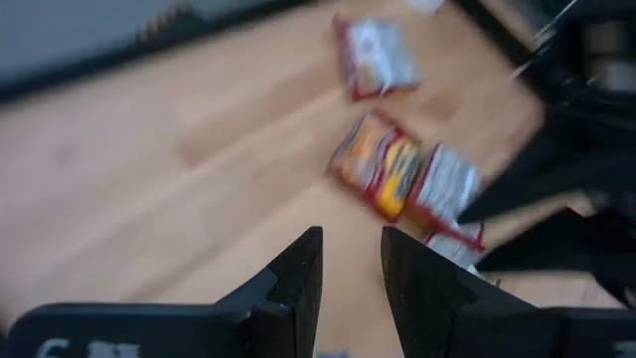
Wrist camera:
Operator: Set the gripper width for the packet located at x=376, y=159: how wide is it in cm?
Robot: 10.3
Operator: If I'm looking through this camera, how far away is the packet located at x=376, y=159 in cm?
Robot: 40.2
